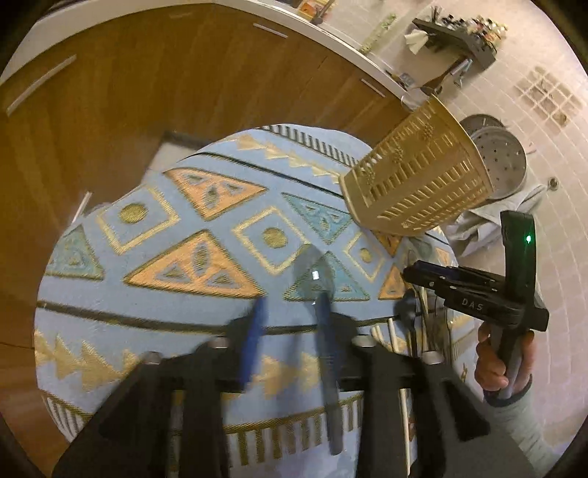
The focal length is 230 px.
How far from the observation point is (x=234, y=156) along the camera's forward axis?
17.8 cm

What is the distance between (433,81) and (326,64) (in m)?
0.48

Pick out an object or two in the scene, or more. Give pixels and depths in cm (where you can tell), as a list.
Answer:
- cream slatted utensil basket (419, 183): 17.7 cm
- clear grey plastic spoon (315, 283)
- black spoon (404, 313): 19.9 cm
- patterned blue mat (165, 265): 11.6 cm
- metal steamer pan (499, 161)

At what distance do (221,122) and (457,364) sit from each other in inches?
47.28

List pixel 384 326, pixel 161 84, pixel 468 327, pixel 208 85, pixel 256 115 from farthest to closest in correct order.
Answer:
pixel 256 115
pixel 208 85
pixel 161 84
pixel 468 327
pixel 384 326

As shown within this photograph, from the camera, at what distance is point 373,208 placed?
0.709 feet

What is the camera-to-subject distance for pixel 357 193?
0.23 m

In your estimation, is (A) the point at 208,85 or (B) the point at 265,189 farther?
(A) the point at 208,85

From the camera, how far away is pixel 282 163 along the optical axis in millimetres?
208

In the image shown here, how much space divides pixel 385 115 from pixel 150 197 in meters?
1.11

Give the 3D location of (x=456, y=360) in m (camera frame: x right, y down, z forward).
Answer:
(0.259, 0.187, 0.254)

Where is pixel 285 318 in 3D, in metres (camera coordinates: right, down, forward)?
(-0.006, 0.049, 0.144)

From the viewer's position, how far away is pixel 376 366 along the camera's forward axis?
0.07 m

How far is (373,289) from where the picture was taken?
0.665 ft

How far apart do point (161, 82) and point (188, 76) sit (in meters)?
0.22

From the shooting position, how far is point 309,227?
0.626 feet

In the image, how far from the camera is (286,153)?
8.61 inches

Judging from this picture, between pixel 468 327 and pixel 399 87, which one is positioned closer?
pixel 468 327
